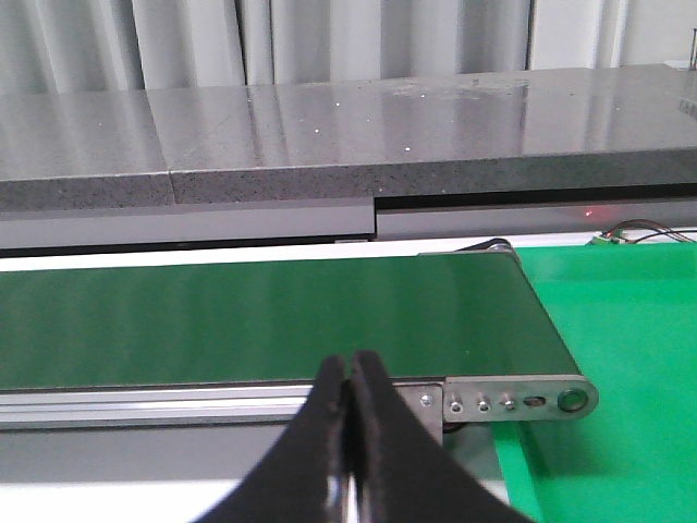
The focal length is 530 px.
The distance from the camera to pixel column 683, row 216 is 61.2 cm.
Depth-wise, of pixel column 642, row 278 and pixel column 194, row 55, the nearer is pixel column 642, row 278.
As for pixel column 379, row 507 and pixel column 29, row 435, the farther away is pixel column 29, row 435.
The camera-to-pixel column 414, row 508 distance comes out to 6.3 cm.
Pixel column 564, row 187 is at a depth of 58.6 cm.
